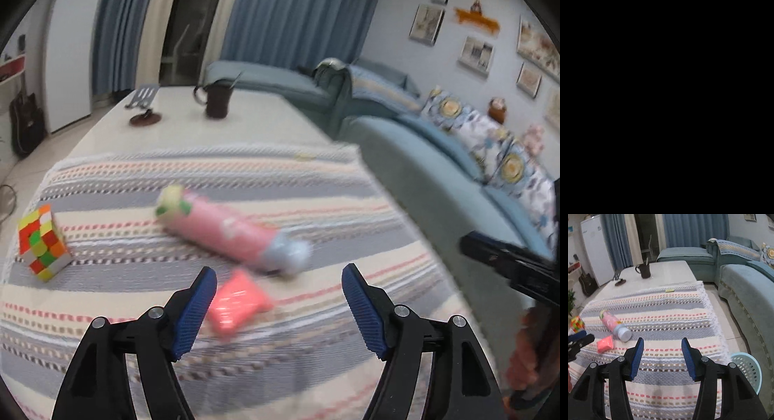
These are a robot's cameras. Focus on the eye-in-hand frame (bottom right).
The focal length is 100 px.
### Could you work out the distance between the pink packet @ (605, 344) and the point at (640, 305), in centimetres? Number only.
21.4

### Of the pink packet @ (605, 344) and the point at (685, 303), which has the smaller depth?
pink packet @ (605, 344)

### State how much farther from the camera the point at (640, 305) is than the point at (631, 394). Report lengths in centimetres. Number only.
23.2

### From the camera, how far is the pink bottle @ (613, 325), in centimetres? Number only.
26.1

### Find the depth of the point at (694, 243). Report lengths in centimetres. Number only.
161.4

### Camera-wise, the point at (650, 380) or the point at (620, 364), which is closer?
point at (620, 364)

